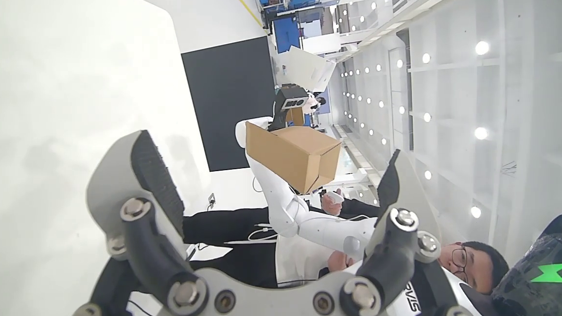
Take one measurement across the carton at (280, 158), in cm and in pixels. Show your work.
Physical span ~ 17.5 cm
Edge pixels: (250, 156), (338, 162)
Span in the image = sqrt((338 - 250)**2 + (162 - 156)**2) = 88 px
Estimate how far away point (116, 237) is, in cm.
8.0
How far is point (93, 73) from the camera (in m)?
0.439
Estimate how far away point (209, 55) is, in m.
1.302
